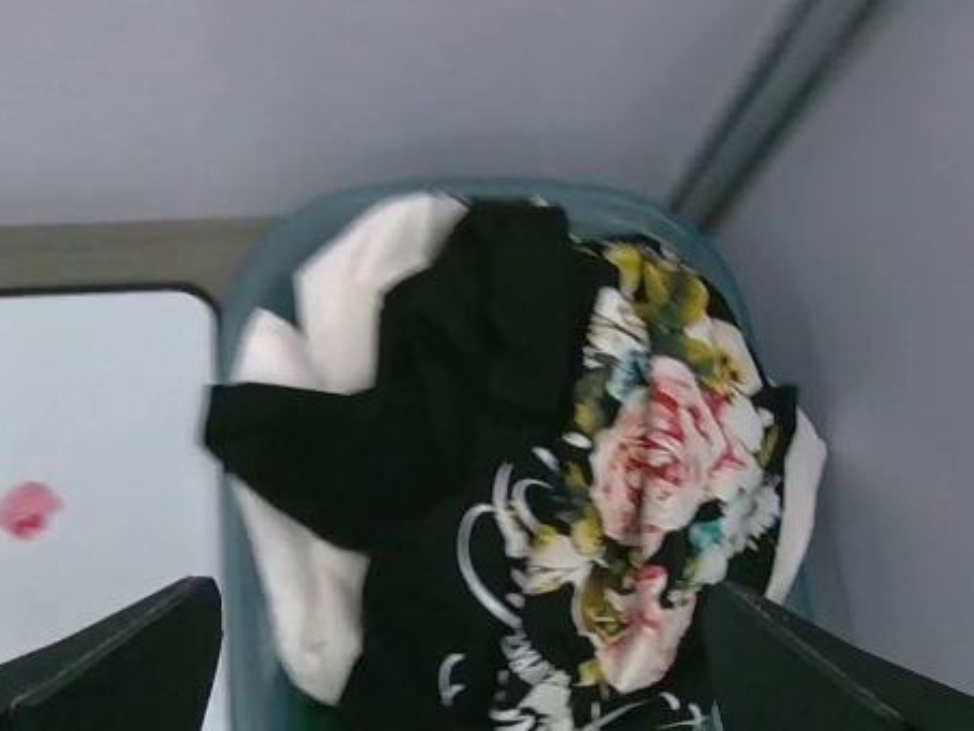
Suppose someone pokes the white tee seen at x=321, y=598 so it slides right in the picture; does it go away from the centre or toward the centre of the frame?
toward the centre
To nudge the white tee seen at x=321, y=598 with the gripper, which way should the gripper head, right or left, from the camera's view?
left
